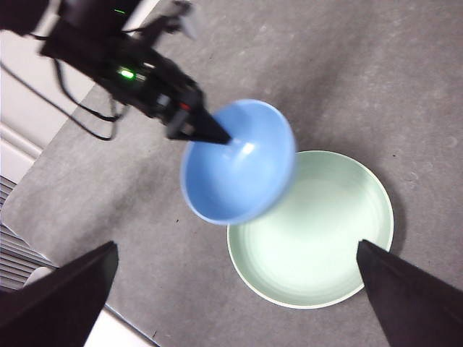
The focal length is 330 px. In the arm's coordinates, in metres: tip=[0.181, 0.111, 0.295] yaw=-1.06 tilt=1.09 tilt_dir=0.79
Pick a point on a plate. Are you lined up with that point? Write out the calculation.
Plate: at (317, 238)
Spot straight below the gripper: below the image
Offset right in the image ≈ -0.024 m
Offset up in the image ≈ 0.126 m
Image right, in the arm's axes = (cos(yaw), sin(yaw)) = (cos(-1.06), sin(-1.06)) = (0.489, -0.872)
Image up, in the arm's axes = (-sin(yaw), cos(yaw)) = (0.872, 0.489)
Move = offset right × image right + offset up × image up = -0.024 × (0.489, -0.872) + 0.126 × (0.872, 0.489) = (0.098, 0.083) m
New position = tip + move = (0.181, 0.111) + (0.098, 0.083) = (0.279, 0.194) m
Distance to move = √(0.098² + 0.083²) = 0.128 m
Lined up (within 0.02 m)? 0.128 ≥ 0.02, so no
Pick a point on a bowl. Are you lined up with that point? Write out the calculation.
Bowl: at (238, 163)
Spot straight below the gripper: below the image
Offset right in the image ≈ -0.090 m
Offset up in the image ≈ 0.203 m
Image right, in the arm's axes = (cos(yaw), sin(yaw)) = (cos(-1.06), sin(-1.06)) = (0.489, -0.872)
Image up, in the arm's axes = (-sin(yaw), cos(yaw)) = (0.872, 0.489)
Move = offset right × image right + offset up × image up = -0.090 × (0.489, -0.872) + 0.203 × (0.872, 0.489) = (0.133, 0.178) m
New position = tip + move = (0.181, 0.111) + (0.133, 0.178) = (0.314, 0.289) m
Distance to move = √(0.133² + 0.178²) = 0.222 m
Lined up (within 0.02 m)? 0.222 ≥ 0.02, so no
